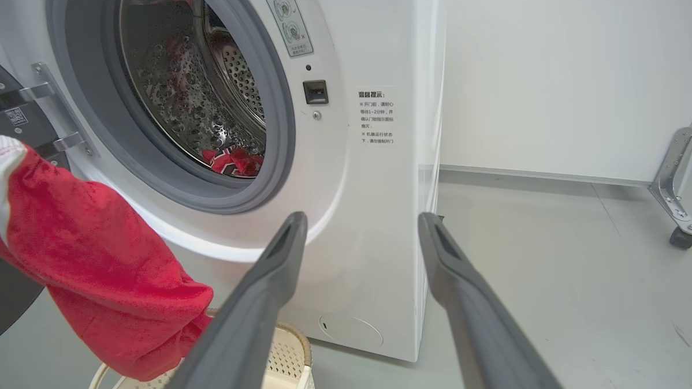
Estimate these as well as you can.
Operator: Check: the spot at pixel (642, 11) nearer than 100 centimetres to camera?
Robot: Yes.
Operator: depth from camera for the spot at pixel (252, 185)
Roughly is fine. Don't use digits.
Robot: Thirty-four centimetres.
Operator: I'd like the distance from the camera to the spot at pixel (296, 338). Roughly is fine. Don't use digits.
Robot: Forty centimetres.
